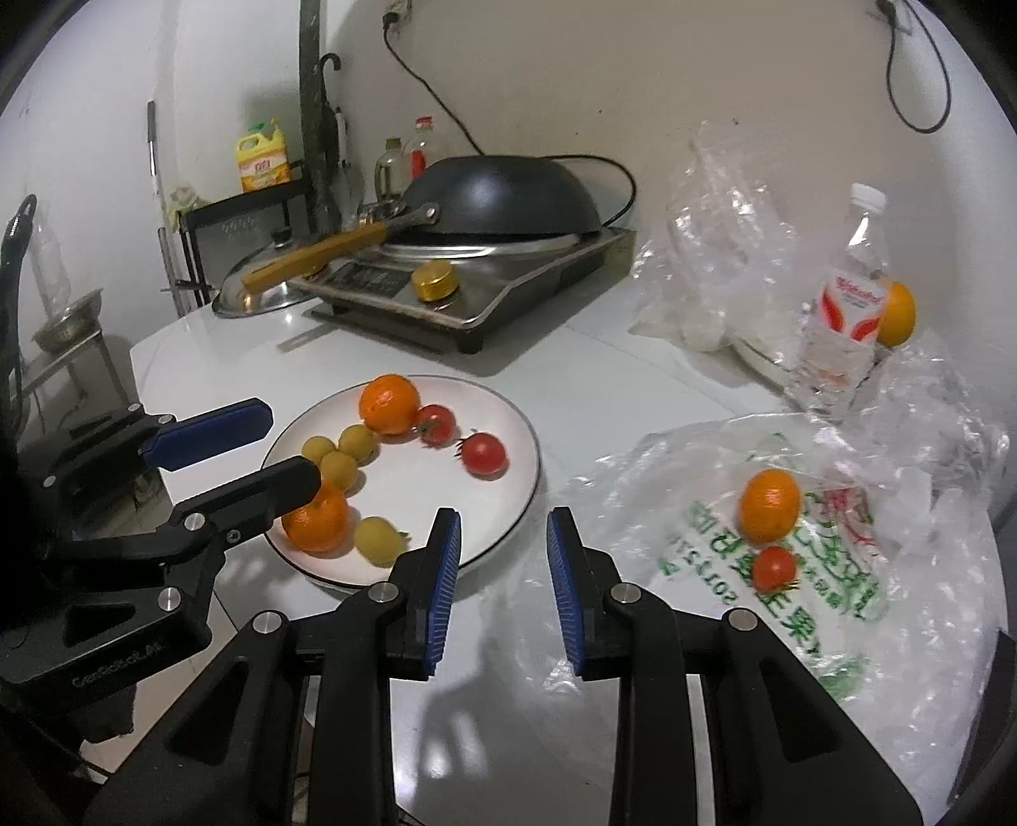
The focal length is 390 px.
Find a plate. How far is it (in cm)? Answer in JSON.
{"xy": [411, 480], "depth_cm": 24.5}
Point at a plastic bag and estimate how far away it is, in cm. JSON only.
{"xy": [668, 506], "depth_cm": 21.5}
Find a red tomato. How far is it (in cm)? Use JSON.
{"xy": [485, 457], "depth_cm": 23.5}
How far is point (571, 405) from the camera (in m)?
0.319
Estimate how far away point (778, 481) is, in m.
0.187
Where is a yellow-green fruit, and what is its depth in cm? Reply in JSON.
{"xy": [375, 537], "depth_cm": 18.6}
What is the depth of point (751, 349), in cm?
33.8
